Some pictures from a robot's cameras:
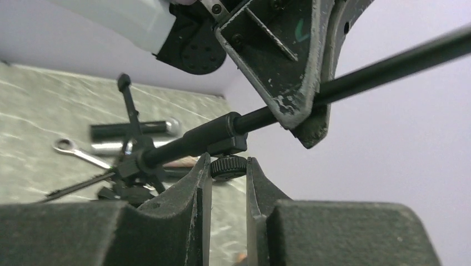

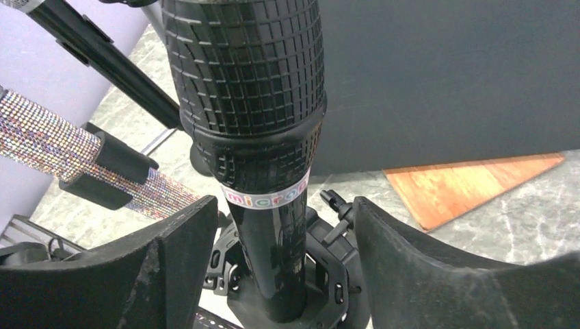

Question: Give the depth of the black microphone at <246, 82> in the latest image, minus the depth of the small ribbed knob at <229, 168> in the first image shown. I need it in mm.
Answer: -50mm.

